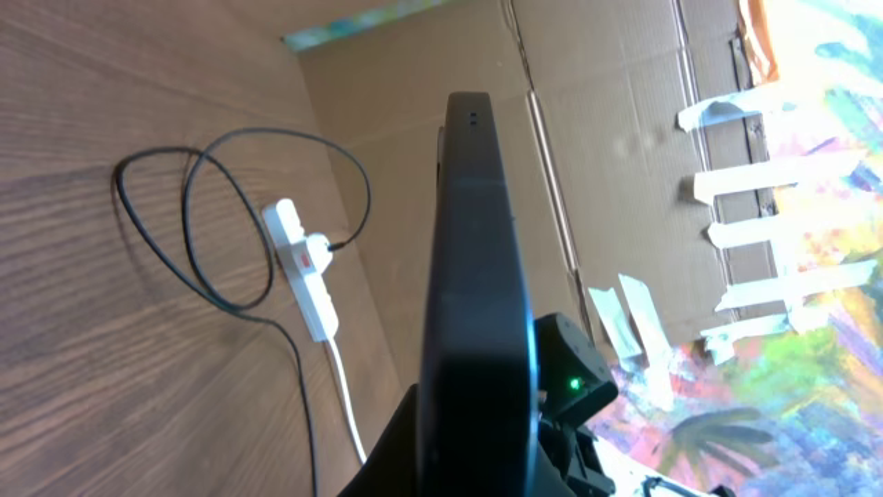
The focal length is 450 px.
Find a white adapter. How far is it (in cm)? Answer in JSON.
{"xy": [305, 254], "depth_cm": 59.7}
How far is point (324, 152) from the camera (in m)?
0.930
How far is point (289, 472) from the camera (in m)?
0.495
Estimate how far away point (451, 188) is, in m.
0.088
